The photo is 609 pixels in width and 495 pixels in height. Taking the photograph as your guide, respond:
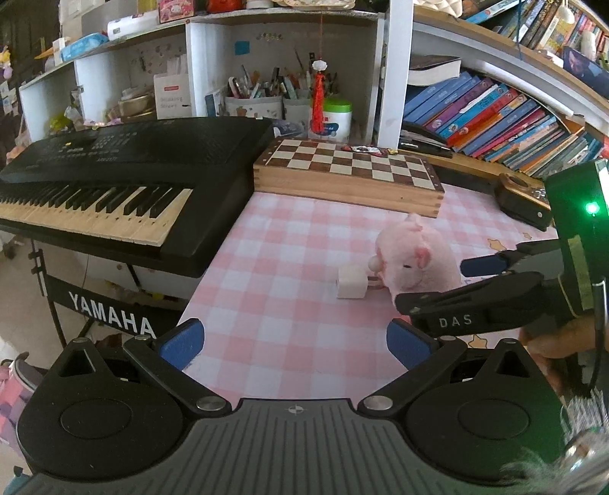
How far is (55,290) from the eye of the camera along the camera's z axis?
2.491ft

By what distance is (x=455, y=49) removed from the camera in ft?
1.523

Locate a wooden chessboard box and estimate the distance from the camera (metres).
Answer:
(350,171), 0.395 metres

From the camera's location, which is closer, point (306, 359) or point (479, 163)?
point (306, 359)

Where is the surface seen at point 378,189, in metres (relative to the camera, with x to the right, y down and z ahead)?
(0.122, -0.091, 0.389)

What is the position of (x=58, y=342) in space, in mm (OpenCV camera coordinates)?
(-1107, 419, 942)

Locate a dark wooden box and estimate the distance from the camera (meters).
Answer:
(522,202), 0.393 meters

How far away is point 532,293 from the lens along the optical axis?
4.28 inches

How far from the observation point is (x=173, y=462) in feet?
0.129

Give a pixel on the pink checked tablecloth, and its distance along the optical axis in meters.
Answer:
[289,244], 0.342 meters

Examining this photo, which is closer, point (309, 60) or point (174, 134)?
point (174, 134)

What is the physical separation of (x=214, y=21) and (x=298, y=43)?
239 millimetres

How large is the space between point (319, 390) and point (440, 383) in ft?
0.519

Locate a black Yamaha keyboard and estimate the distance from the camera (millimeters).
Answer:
(114, 183), 425 millimeters

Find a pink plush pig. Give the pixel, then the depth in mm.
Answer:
(415, 259), 203 mm

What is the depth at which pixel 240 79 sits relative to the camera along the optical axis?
0.594 meters

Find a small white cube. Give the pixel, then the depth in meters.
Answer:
[352, 281], 0.267 meters

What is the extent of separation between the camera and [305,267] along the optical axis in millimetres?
314

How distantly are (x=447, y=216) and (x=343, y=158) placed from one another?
192mm

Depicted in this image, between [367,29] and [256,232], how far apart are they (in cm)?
60.9

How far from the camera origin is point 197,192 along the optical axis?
377 mm

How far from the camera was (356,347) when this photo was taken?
23.8 cm

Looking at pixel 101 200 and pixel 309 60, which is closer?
pixel 101 200
